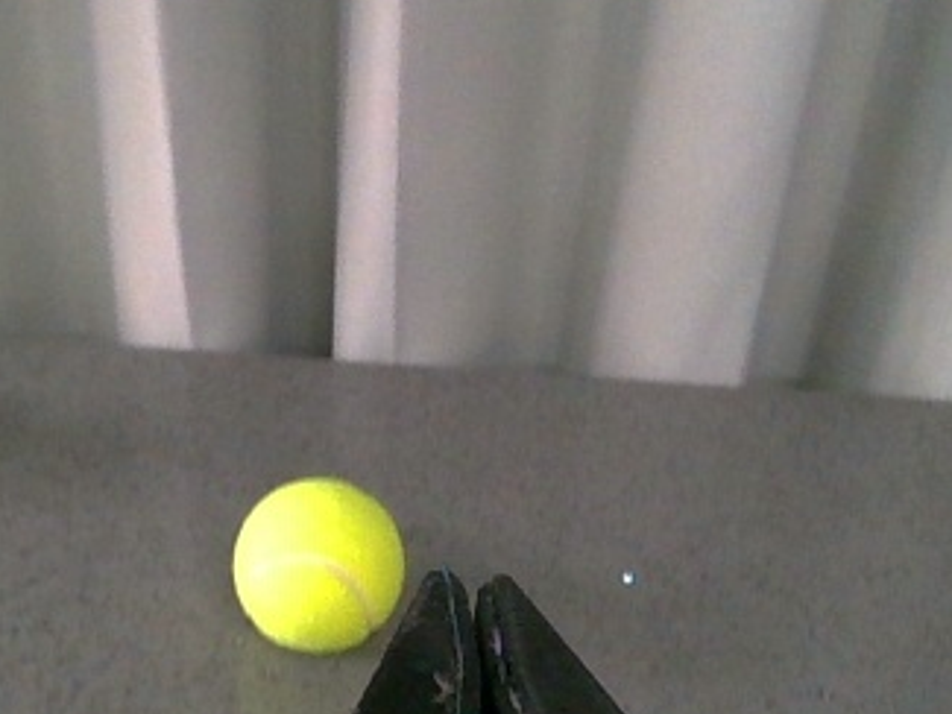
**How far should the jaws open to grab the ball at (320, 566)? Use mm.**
About 65 mm.

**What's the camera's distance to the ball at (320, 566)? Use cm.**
About 44.0 cm.

